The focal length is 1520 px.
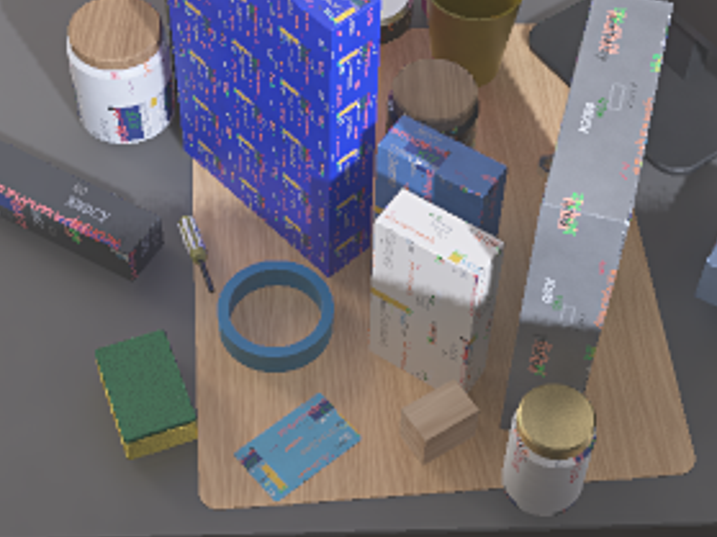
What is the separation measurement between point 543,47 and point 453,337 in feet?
1.30

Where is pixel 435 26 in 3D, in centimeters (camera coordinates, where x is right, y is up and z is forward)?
(6.9, 21.7, 136.1)

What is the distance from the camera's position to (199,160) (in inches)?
53.22

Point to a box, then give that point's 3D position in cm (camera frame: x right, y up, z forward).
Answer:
[589, 193], at (14.9, 4.8, 97.6)

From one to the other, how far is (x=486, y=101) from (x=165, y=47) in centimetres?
30.2

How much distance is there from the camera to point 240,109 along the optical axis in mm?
1227

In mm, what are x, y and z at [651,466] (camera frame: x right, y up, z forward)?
(228, -154, 1191)

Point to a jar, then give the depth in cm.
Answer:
(122, 70), 129.2 cm

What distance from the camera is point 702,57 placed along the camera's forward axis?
140.6 cm

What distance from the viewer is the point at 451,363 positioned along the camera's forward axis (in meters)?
1.19

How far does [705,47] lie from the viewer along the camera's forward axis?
134.8 cm

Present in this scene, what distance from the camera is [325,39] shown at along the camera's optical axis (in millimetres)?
1058

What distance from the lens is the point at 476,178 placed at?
1124 millimetres

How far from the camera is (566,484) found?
112.0 centimetres
